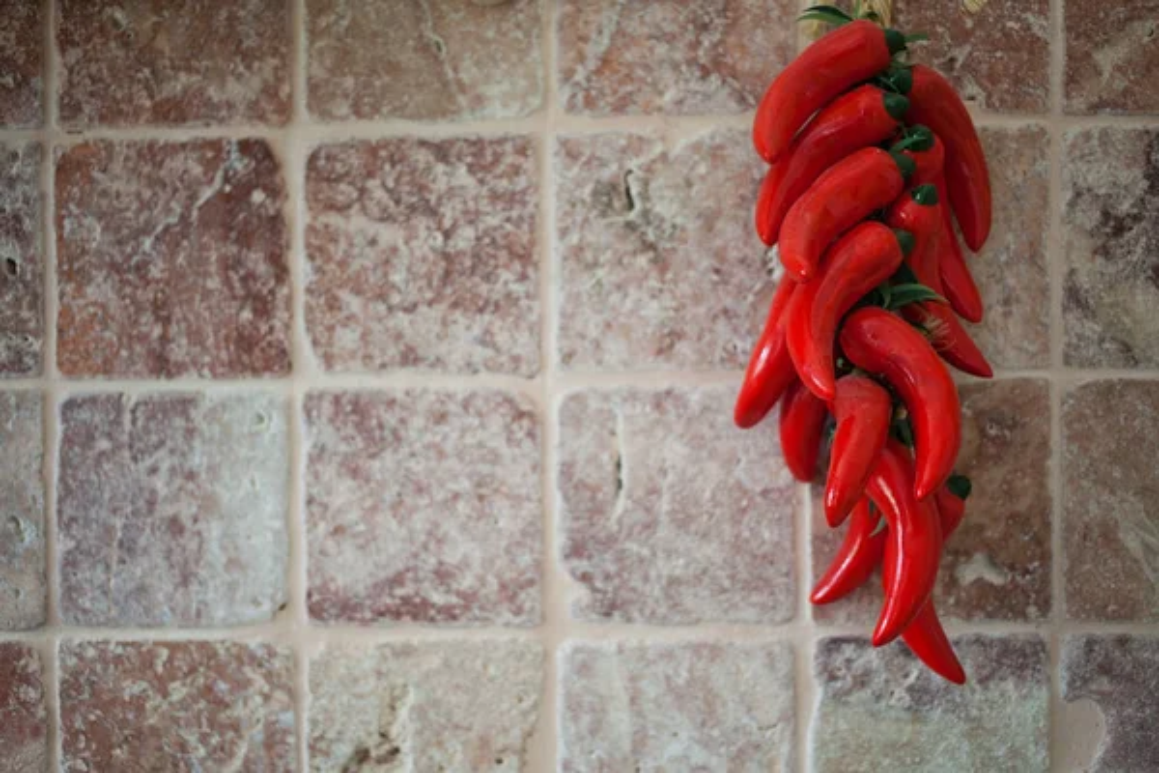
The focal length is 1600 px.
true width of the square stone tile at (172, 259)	10 centimetres.
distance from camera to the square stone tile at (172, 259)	67 centimetres.
